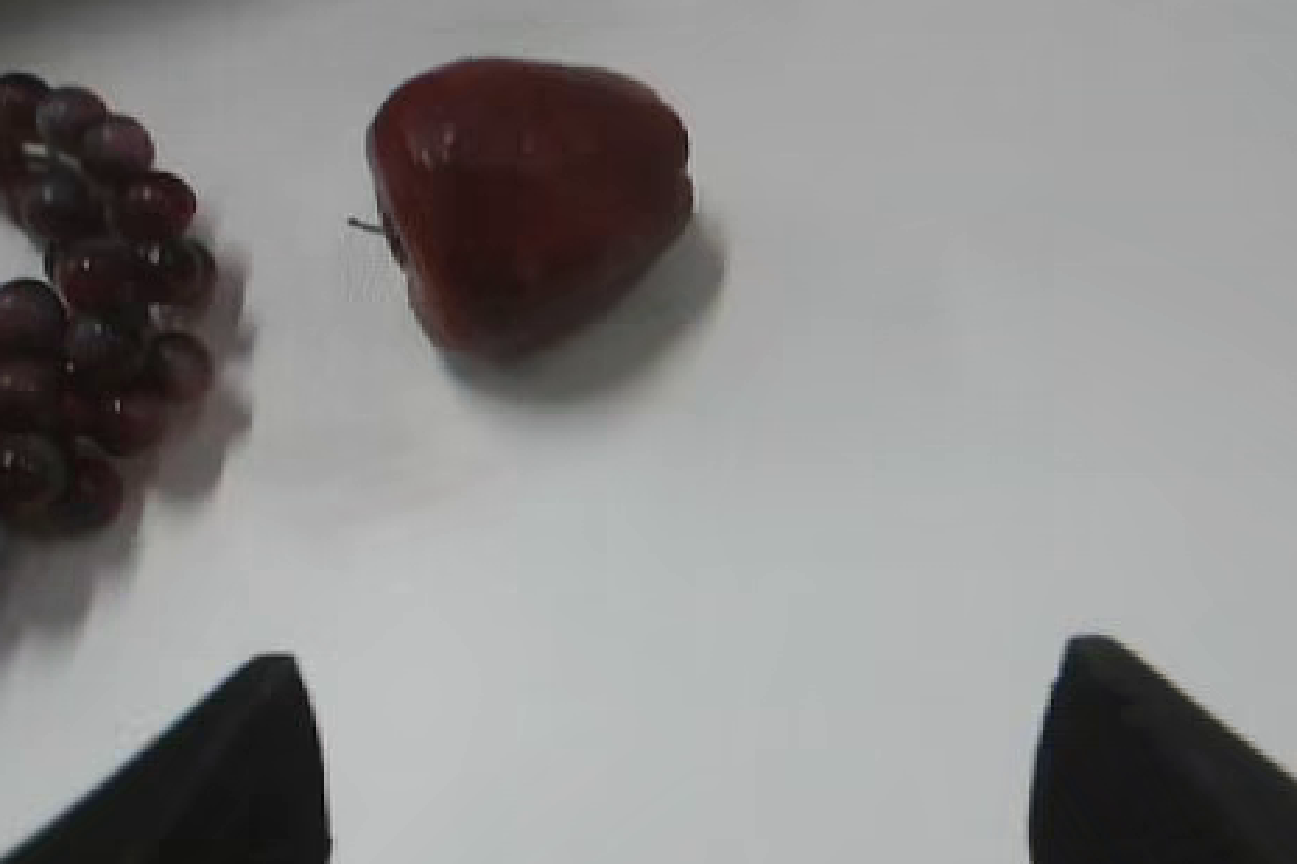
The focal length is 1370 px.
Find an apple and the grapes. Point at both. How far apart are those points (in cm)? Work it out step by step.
Apple: pixel (526, 199), depth ~ 31.3 cm
Grapes: pixel (9, 331), depth ~ 31.4 cm
Gap across the image ~ 12.1 cm
Depth gap = 31.4 - 31.3 = 0.1 cm
Distance = sqrt(gap across the image**2 + depth gap**2) = sqrt(12.1**2 + 0.1**2) = 12.1 cm
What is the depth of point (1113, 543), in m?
0.341
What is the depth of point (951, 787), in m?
0.316
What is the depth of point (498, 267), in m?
0.317
